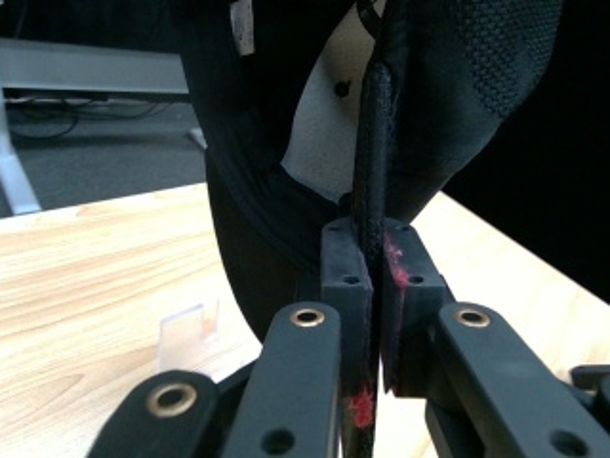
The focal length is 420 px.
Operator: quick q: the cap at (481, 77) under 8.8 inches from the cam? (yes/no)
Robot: yes
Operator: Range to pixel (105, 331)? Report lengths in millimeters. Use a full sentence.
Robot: Measured from the camera, pixel (105, 331) is 298 millimeters away.
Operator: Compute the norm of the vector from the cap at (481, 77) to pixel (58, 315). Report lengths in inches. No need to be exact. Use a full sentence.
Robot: Taking depth into account, the cap at (481, 77) and pixel (58, 315) are 12 inches apart.
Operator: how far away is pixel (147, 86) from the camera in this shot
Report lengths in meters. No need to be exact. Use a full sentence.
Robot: From where the picture was taken, pixel (147, 86) is about 1.74 meters away.
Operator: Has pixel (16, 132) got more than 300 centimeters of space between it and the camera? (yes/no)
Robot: no
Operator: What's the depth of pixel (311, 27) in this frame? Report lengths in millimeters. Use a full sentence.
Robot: The range from the camera to pixel (311, 27) is 123 millimeters.
